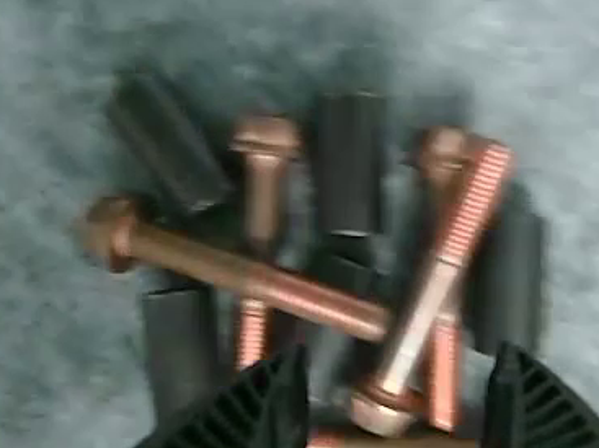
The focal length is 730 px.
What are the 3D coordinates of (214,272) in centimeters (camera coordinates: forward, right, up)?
(17.3, -2.0, -1.1)

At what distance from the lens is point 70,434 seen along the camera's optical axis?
18.8 centimetres

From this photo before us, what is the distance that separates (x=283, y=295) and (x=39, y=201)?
2.61 inches

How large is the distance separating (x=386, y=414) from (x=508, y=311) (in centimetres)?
3.9

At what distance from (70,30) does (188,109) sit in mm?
35

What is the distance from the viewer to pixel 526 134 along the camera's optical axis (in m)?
0.183

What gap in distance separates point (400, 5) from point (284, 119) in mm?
43

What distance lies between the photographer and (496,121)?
183 mm

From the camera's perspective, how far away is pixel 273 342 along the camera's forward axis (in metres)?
0.182

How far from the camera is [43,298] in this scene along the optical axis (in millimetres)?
188

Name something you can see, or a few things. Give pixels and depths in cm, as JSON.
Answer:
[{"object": "sleeves", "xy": [348, 157], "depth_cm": 17.3}, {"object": "long bolt", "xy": [239, 269], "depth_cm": 17.3}]

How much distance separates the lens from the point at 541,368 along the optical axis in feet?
0.368

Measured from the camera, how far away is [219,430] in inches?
4.22

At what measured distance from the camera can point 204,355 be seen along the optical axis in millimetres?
175

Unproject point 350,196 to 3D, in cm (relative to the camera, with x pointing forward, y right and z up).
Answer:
(17.3, 1.2, 0.7)
